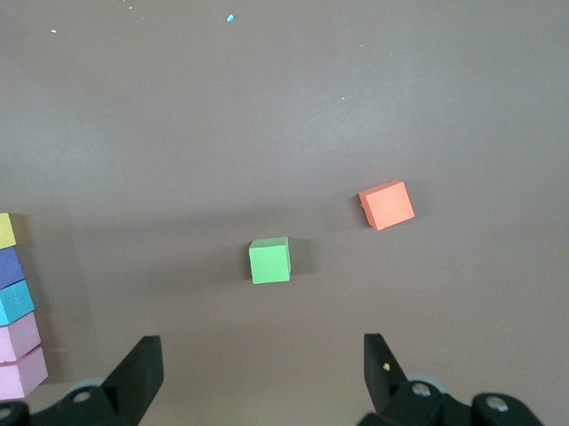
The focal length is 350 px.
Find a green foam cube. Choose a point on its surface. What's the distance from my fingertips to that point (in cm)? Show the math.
Where the fingertips would meet: at (263, 339), depth ≈ 16.4 cm
Green foam cube: at (268, 259), depth ≈ 54.9 cm
Ahead = object depth − fingertip depth = 54.9 − 16.4 = 38.5 cm
Right of the fingertips ≈ -1.7 cm
Down from the fingertips ≈ 1.2 cm
Total distance = √(ahead² + right² + down²) = √(38.5² + (-1.7)² + 1.2²) = 38.6 cm
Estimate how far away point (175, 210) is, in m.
0.599
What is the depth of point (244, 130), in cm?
57.6
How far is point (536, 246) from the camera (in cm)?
59.5
